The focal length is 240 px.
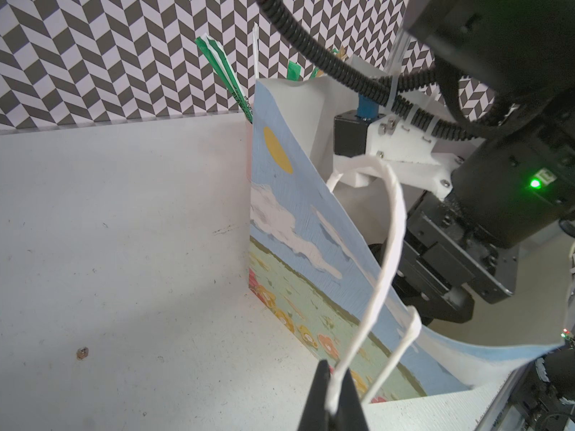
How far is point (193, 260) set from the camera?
370 mm

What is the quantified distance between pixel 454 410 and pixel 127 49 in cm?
73.7

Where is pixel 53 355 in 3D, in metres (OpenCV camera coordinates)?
(-0.244, 0.139, 0.289)

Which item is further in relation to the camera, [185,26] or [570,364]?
[185,26]

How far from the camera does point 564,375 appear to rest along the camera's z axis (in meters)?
0.28

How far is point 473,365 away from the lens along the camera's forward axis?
98 mm

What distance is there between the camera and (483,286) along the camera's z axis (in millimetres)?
110

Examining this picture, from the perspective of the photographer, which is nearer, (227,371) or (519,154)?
(519,154)

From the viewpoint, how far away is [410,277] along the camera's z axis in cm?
13.6

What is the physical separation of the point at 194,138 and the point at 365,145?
17.66 inches

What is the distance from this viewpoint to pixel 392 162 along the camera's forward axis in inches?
6.35

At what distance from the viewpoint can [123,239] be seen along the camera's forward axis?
1.244 feet

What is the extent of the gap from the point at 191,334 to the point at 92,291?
131 mm

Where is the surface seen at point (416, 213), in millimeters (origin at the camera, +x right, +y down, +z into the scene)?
(72, -1, 124)

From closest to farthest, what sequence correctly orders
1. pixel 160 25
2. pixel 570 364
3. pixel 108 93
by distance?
pixel 570 364 < pixel 160 25 < pixel 108 93

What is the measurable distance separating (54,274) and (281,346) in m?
0.29

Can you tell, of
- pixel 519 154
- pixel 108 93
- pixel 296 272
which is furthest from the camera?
pixel 108 93

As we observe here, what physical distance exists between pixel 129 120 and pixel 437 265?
23.92 inches

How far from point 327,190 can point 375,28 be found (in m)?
0.75

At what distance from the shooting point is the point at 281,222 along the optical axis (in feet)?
0.57

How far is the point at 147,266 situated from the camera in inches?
14.09

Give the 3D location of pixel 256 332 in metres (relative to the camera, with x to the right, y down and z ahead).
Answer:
(-0.038, 0.147, 0.318)

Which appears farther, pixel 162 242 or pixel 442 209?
pixel 162 242
